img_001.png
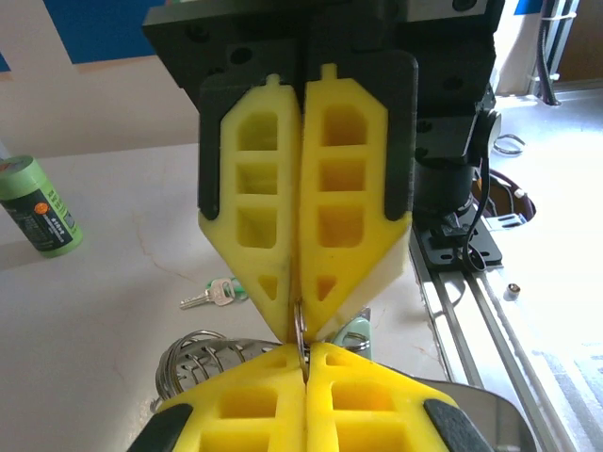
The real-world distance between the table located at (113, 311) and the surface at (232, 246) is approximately 12.5 inches.
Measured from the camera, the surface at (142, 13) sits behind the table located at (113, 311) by 9.1 inches.
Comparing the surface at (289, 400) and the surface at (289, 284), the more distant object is the surface at (289, 284).
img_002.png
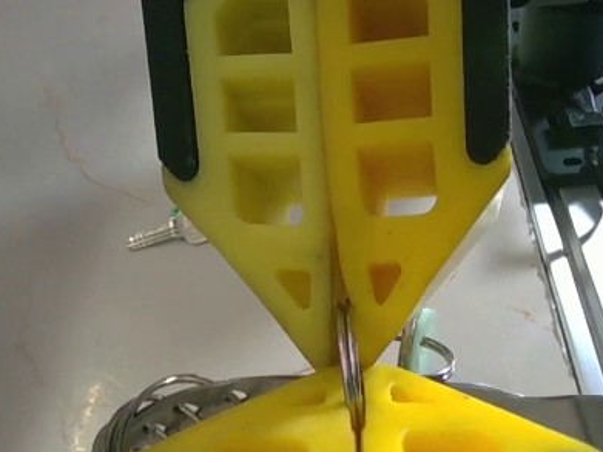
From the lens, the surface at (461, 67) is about 3.0 inches away.
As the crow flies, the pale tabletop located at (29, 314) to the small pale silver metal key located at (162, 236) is 3.0 inches.
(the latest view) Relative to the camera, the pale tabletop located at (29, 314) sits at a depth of 13.1 inches.
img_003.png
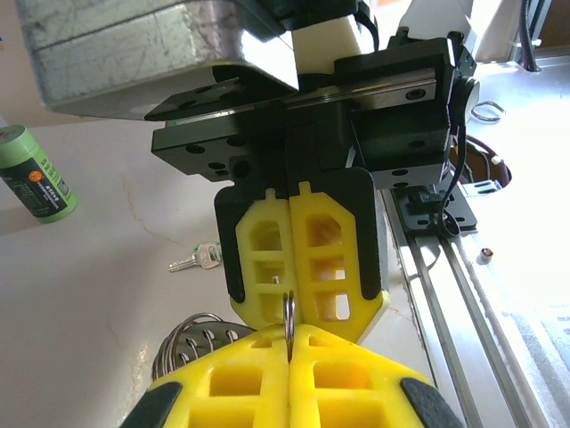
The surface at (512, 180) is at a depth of 15.2 inches.
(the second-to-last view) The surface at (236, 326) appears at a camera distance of 12.0 inches.
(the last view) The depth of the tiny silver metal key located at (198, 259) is 13.7 inches.
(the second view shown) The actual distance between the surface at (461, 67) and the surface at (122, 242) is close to 12.0 inches.
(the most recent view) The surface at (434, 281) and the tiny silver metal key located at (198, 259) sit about 8.7 inches from each other.
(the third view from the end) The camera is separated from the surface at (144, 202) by 19.5 inches.
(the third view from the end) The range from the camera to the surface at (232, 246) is 3.6 inches.
